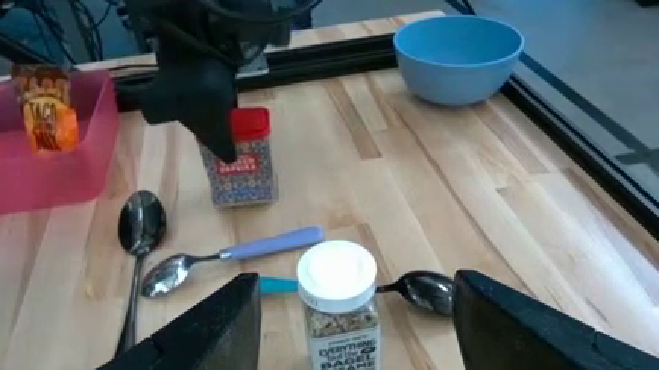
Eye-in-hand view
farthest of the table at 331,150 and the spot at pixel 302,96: spot at pixel 302,96
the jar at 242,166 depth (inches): 18
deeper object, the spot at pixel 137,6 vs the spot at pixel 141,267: spot at pixel 141,267
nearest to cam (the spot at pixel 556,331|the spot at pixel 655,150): spot at pixel 556,331
